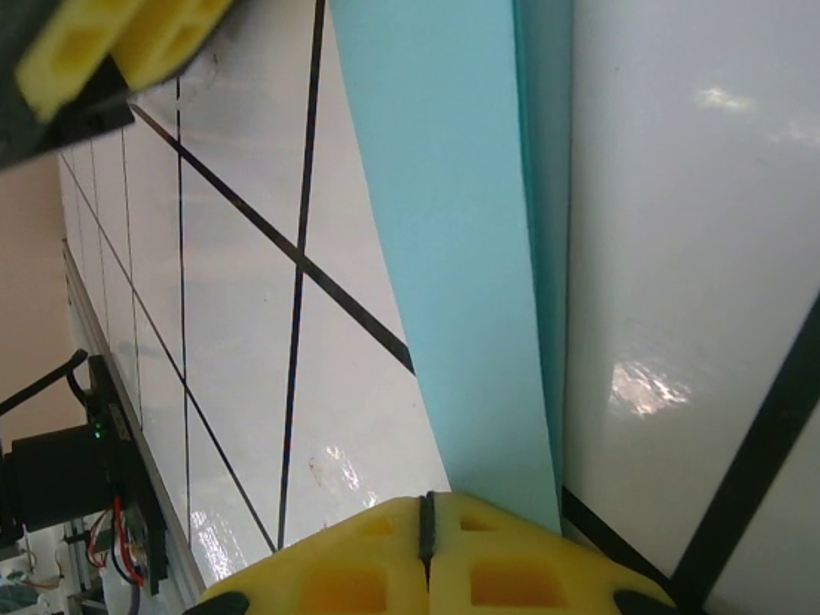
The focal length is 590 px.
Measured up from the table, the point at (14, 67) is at 5.2 cm.
